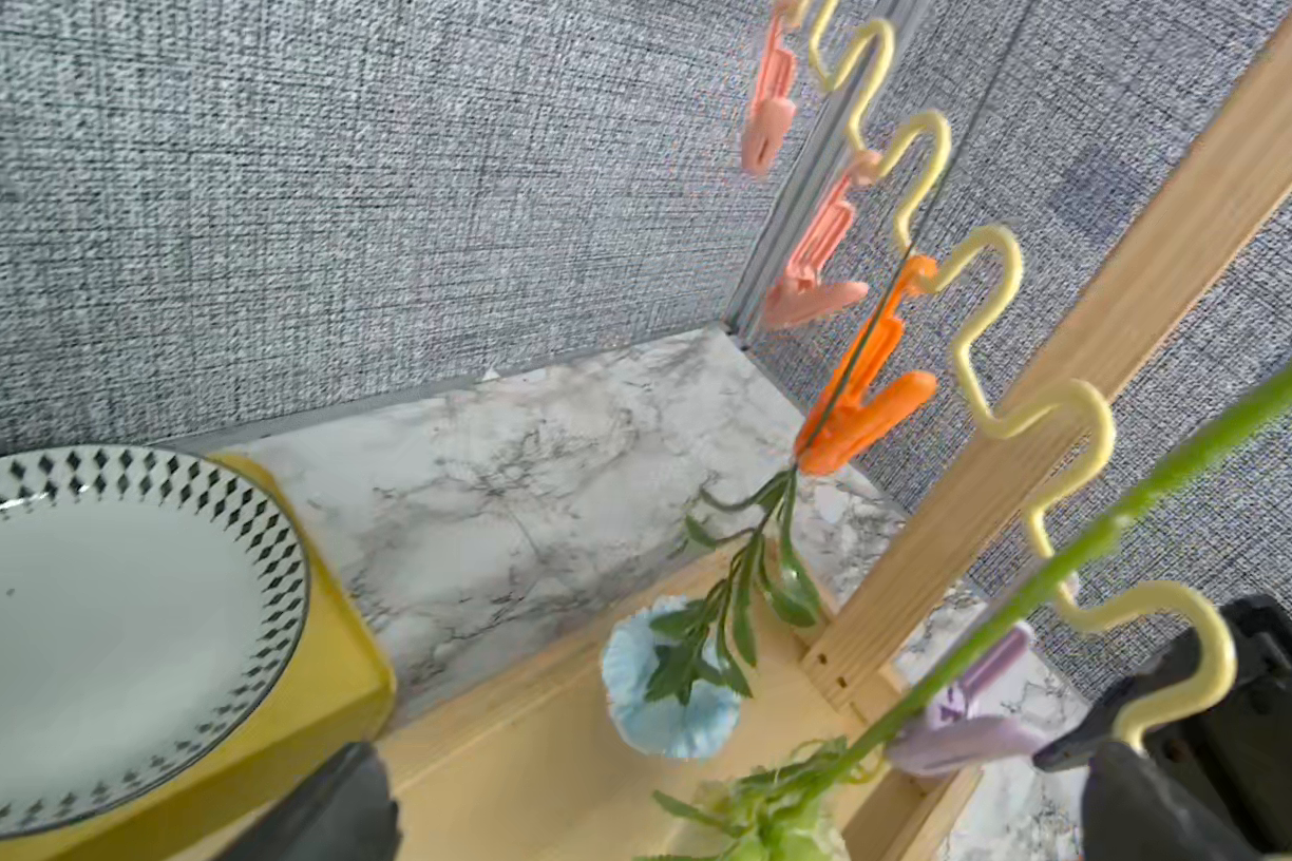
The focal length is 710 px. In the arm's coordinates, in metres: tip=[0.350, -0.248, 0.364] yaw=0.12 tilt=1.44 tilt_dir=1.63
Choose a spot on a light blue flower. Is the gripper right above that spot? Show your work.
Light blue flower: at (681, 741)
Going straight down, the gripper lands: below the picture
Offset right in the picture ≈ 0.069 m
Offset up in the picture ≈ 0.117 m
Picture right, in the arm's axes = (cos(yaw), sin(yaw)) = (cos(0.12), sin(0.12)) = (0.993, 0.120)
Picture up, in the arm's axes = (-sin(yaw), cos(yaw)) = (-0.120, 0.993)
Move = offset right * picture right + offset up * picture up = 0.069 * (0.993, 0.120) + 0.117 * (-0.120, 0.993) = (0.054, 0.124) m
New position = tip + move = (0.350, -0.248) + (0.054, 0.124) = (0.404, -0.124) m
Length of the move = sqrt(0.054^2 + 0.124^2) = 0.135 m
Lined up (within 0.02 m)? 0.135 >= 0.02, so no
